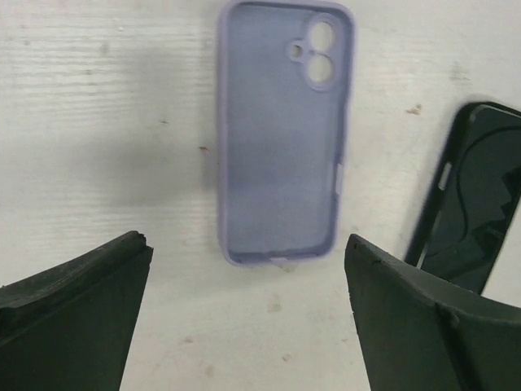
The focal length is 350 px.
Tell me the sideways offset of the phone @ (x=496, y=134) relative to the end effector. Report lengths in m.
0.169 m to the right
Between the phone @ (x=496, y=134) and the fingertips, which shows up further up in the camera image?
the phone @ (x=496, y=134)
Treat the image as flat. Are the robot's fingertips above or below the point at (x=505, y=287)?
above
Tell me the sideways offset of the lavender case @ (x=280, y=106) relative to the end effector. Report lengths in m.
0.018 m to the right
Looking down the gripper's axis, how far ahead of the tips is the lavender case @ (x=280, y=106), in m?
0.090 m
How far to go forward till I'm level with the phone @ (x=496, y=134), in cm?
10.6 cm
